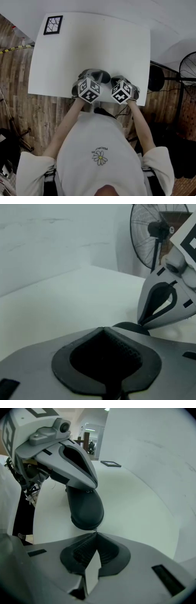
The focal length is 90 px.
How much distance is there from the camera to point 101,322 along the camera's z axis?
0.671ft

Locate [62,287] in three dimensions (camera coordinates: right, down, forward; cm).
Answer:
(-13.8, -5.1, 33.5)

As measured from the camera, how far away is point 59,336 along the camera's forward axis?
0.178m

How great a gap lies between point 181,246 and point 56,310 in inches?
11.04

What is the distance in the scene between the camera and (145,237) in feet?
2.021

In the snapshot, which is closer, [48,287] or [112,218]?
[48,287]

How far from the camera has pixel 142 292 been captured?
15.9 cm

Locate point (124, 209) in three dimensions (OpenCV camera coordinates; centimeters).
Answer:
(24.6, -83.2, 54.2)

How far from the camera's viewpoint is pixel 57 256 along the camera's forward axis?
39.8cm

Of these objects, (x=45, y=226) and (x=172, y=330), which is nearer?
(x=172, y=330)

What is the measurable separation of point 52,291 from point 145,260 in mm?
805

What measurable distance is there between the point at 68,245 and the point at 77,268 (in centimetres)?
14.7

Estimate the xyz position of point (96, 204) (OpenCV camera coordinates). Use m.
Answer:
(-0.015, -0.618, 0.373)

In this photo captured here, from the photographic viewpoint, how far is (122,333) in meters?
0.096

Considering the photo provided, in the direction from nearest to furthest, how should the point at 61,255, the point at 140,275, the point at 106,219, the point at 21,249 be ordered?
the point at 21,249
the point at 61,255
the point at 106,219
the point at 140,275

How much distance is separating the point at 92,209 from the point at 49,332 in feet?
2.179

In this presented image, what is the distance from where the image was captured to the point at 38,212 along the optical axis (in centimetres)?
23.1

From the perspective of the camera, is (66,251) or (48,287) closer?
(48,287)

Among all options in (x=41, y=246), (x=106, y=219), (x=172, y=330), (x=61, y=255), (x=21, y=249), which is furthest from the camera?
(x=106, y=219)

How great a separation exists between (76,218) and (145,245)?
2.068 ft

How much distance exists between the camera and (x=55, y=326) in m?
0.196

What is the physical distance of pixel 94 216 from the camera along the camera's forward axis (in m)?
0.411

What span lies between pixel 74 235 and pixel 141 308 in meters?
0.491
